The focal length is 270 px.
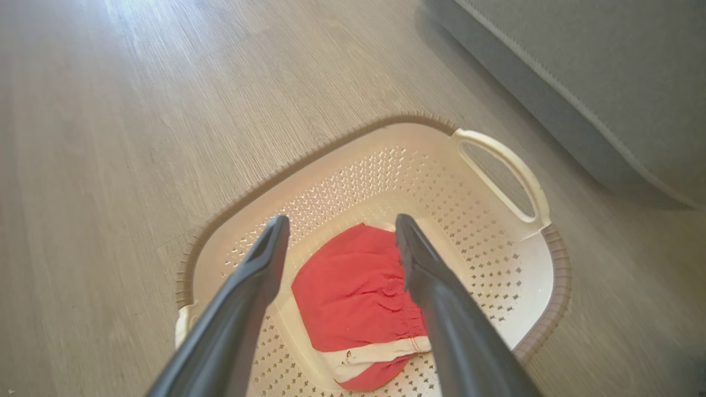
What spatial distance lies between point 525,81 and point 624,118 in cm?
12.6

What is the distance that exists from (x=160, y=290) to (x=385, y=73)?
0.50 metres

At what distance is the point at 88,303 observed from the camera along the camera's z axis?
367 mm

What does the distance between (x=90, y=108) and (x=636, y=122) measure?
0.82 meters

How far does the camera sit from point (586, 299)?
34.1 cm

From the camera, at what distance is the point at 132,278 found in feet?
1.23

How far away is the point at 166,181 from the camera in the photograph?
1.409ft

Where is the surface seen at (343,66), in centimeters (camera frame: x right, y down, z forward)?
(-1.3, -23.2, 50.0)

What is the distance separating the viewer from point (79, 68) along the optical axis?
53.3 centimetres

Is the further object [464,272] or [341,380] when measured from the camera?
[464,272]

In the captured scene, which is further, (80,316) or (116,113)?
(116,113)

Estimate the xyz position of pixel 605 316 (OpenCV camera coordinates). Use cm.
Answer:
(33.1, 16.2, 33.2)

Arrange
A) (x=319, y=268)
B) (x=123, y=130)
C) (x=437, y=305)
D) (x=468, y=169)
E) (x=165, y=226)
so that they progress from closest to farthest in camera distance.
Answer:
(x=437, y=305), (x=468, y=169), (x=319, y=268), (x=165, y=226), (x=123, y=130)

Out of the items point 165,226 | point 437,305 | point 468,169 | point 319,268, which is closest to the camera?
point 437,305

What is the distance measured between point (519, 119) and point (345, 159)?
339 millimetres

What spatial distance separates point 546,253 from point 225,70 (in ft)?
1.87

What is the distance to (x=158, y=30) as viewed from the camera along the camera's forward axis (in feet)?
1.84

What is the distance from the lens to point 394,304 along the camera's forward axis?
0.30 m

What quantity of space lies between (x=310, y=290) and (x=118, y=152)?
0.42 metres

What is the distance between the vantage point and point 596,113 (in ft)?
0.95

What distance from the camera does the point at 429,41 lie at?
0.51 meters

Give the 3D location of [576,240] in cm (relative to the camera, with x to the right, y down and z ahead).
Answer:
(31.8, 6.9, 36.9)
